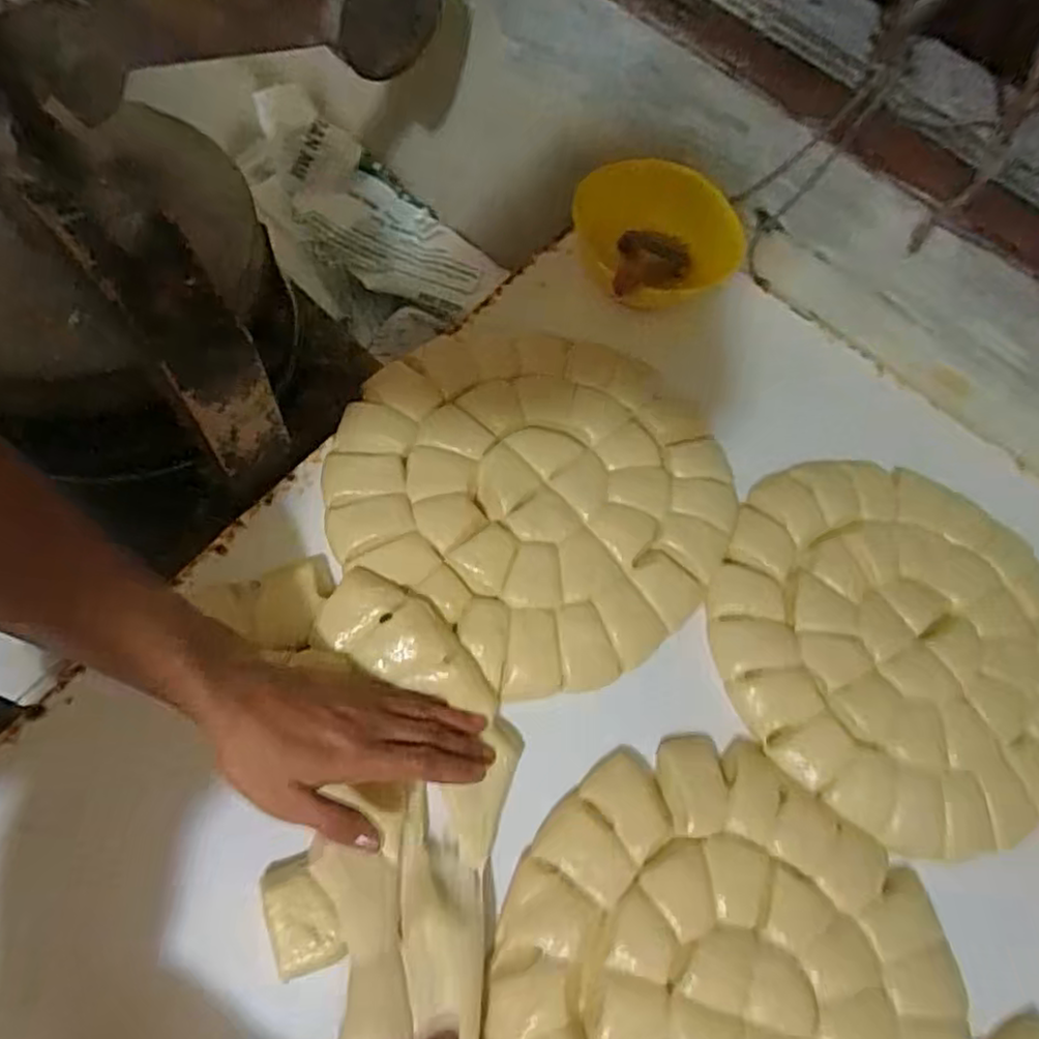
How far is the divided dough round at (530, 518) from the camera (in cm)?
57.8
